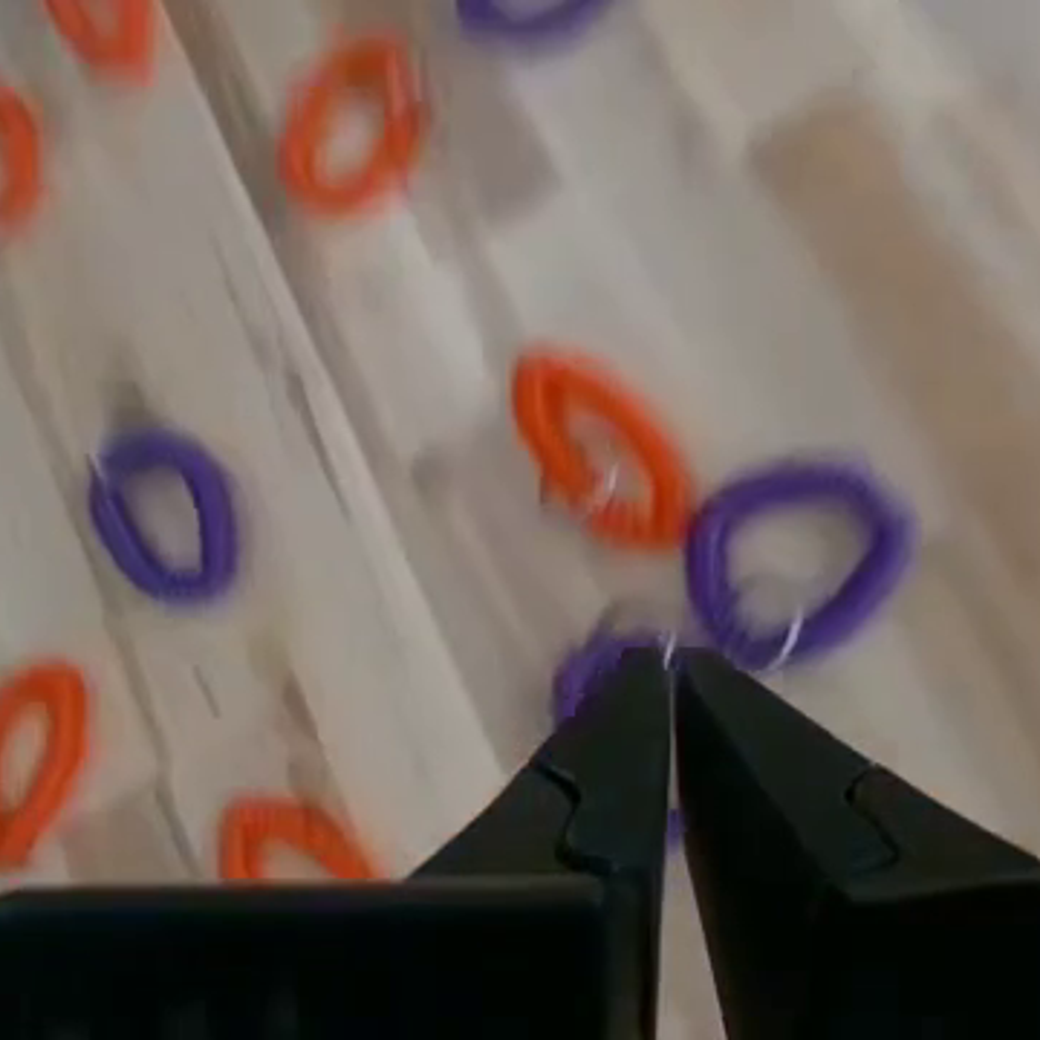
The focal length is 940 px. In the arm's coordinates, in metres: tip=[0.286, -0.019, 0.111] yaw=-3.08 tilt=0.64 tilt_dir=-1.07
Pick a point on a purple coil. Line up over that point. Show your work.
Purple coil: pixel (798, 564)
Where the gripper would land: (788, 705)
Gap right in the picture ≈ 0.004 m
Gap up in the picture ≈ 0.034 m
Picture right, in the arm's axes = (cos(yaw), sin(yaw)) = (cos(-3.08), sin(-3.08)) = (-0.998, -0.062)
Picture up, in the arm's axes = (-sin(yaw), cos(yaw)) = (0.062, -0.998)
Move = gap right × picture right + gap up × picture up = 0.004 × (-0.998, -0.062) + 0.034 × (0.062, -0.998) = (-0.002, -0.034) m
Target = tip + move = (0.286, -0.019) + (-0.002, -0.034) = (0.284, -0.053) m
Length of the move = √((-0.002)² + (-0.034)²) = 0.034 m
Lined up before moving (within 0.02 m)? 0.034 ≥ 0.02, so no
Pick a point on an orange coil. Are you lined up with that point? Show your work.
Orange coil: pixel (599, 449)
Where the gripper would land: (788, 705)
Gap right in the picture ≈ -0.046 m
Gap up in the picture ≈ 0.067 m
Picture right, in the arm's axes = (cos(yaw), sin(yaw)) = (cos(-3.08), sin(-3.08)) = (-0.998, -0.062)
Picture up, in the arm's axes = (-sin(yaw), cos(yaw)) = (0.062, -0.998)
Move = gap right × picture right + gap up × picture up = -0.046 × (-0.998, -0.062) + 0.067 × (0.062, -0.998) = (0.050, -0.064) m
Target = tip + move = (0.286, -0.019) + (0.050, -0.064) = (0.336, -0.083) m
Length of the move = √(0.050² + (-0.064)²) = 0.081 m
Lined up (within 0.02 m)? 0.081 ≥ 0.02, so no
